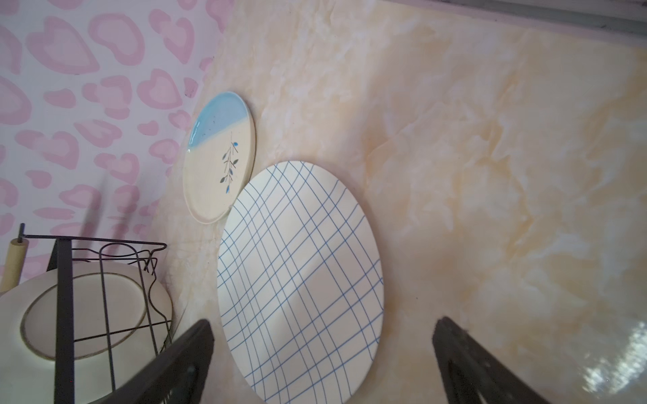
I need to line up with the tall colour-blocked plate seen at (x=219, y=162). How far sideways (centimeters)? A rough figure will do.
Laterally, the tall colour-blocked plate seen at (x=219, y=162) lies away from the gripper tips by 17 cm to the left.
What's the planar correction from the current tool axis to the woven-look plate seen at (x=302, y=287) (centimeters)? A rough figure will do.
Aligning the claw with the woven-look plate seen at (x=302, y=287) in the gripper's own frame takes 2 cm to the left and 10 cm down.
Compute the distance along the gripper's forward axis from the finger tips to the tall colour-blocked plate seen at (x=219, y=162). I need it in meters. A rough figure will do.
Counting only the direction the gripper points, the tall colour-blocked plate seen at (x=219, y=162) is ahead of the jaw tips by 0.31 m.
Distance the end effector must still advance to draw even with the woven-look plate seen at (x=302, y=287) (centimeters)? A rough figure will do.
Along the tool axis, the woven-look plate seen at (x=302, y=287) sits beyond the tool tip by 12 cm.
